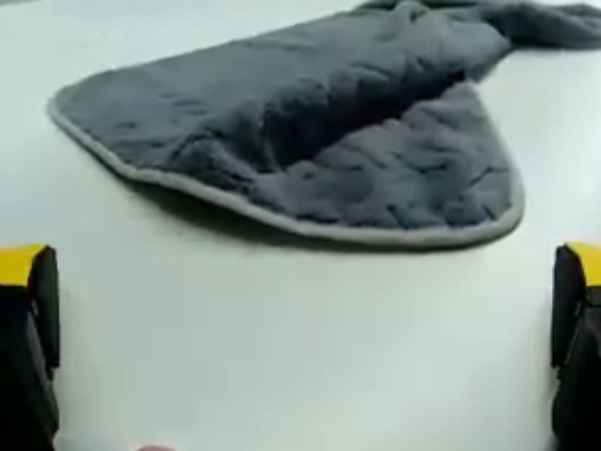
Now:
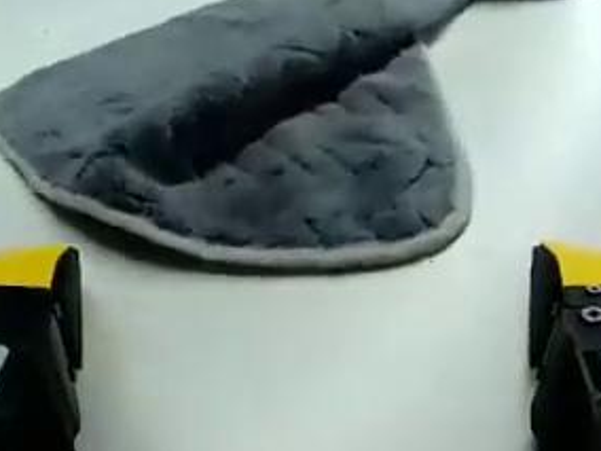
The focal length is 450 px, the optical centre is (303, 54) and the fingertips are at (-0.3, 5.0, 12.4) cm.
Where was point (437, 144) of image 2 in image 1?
[493, 155]
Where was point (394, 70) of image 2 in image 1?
[449, 99]
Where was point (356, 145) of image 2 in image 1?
[422, 152]
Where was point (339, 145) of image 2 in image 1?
[407, 151]
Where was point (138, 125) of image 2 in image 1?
[231, 117]
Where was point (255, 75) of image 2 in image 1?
[335, 86]
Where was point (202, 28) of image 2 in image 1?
[263, 52]
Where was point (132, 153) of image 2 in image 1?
[227, 139]
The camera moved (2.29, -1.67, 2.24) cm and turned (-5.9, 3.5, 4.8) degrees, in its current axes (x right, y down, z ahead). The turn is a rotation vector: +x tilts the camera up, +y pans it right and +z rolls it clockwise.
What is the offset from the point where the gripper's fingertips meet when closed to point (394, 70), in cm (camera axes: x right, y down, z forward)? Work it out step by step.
Same point in image 1: (449, 99)
Lens distortion: small
Without the rotation = (449, 99) rotated by (5.9, -3.5, -4.8) degrees = (420, 41)
Disparity in y = 41 - 70 = -29 px
Pixels from centre = 41 - 54 = -13 px
Depth = (focal length · move down - pixels from centre · move ahead) / disparity = (450 · (-1.67) - (-13) · 2.24) / (-29) = (-751.5 - (-29.12)) / (-29) = -722.38 / (-29) = 24.9 cm
Right of the camera = (x - centre x) · depth / focal length = (394 - 303) · 24.9 / 450 = 5.0 cm
Down from the camera = (y - centre y) · depth / focal length = (70 - 54) · 24.9 / 450 = 0.9 cm
Offset = (right, down, depth) - fingertips = (5.0, 0.9, 24.9) - (-0.3, 5.0, 12.4) = (5.3, -4.1, 12.5) cm
Between the fingers? no
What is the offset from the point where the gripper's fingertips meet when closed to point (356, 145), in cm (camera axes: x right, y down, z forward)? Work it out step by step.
Same point in image 1: (422, 152)
Lens distortion: small
Without the rotation = (422, 152) rotated by (5.9, -3.5, -4.8) degrees = (397, 95)
Disparity in y = 95 - 145 = -50 px
Pixels from centre = 95 - 54 = 41 px
Depth = (focal length · move down - pixels from centre · move ahead) / disparity = (450 · (-1.67) - 41 · 2.24) / (-50) = (-751.5 - 91.84) / (-50) = -843.34 / (-50) = 16.9 cm
Right of the camera = (x - centre x) · depth / focal length = (356 - 303) · 16.9 / 450 = 2.0 cm
Down from the camera = (y - centre y) · depth / focal length = (145 - 54) · 16.9 / 450 = 3.4 cm
Offset = (right, down, depth) - fingertips = (2.0, 3.4, 16.9) - (-0.3, 5.0, 12.4) = (2.3, -1.6, 4.5) cm
Between the fingers? no
